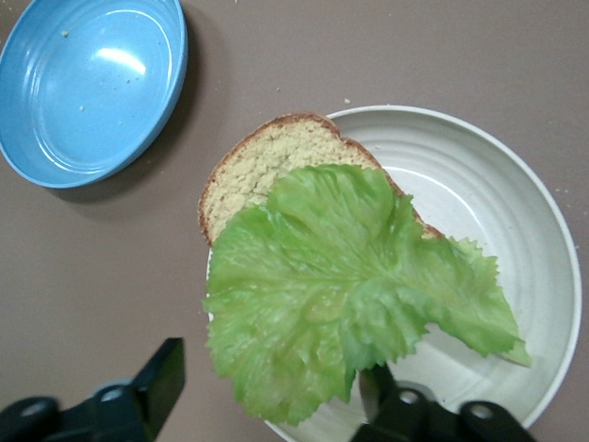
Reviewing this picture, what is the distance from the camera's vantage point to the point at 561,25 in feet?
0.714

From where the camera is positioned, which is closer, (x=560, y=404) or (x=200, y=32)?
(x=560, y=404)

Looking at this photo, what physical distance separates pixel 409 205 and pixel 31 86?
373mm

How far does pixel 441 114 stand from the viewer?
8.00 inches

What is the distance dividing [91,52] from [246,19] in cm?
15.3

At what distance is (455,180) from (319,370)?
0.146 metres

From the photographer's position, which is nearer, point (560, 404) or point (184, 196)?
point (560, 404)

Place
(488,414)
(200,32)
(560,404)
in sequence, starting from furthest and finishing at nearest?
(200,32), (560,404), (488,414)

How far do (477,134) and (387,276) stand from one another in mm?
114

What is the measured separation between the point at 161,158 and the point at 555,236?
26.9 cm

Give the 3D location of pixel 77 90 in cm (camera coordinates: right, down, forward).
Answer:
(-19.7, -11.8, 33.0)

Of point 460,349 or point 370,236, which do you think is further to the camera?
point 460,349

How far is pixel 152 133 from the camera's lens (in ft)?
0.901

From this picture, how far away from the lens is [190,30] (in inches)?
12.05

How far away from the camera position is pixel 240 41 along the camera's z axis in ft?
0.946

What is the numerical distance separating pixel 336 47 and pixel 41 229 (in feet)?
0.955

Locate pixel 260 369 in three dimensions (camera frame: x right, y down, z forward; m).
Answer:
(-0.011, 0.049, 0.120)

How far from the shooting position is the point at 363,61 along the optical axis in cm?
25.4

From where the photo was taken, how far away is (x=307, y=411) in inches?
4.60

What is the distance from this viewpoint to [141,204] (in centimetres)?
29.1

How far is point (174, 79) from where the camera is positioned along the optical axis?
0.272 m

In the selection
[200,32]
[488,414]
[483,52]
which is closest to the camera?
[488,414]

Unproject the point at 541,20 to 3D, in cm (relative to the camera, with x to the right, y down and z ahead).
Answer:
(15.2, -12.4, 22.2)
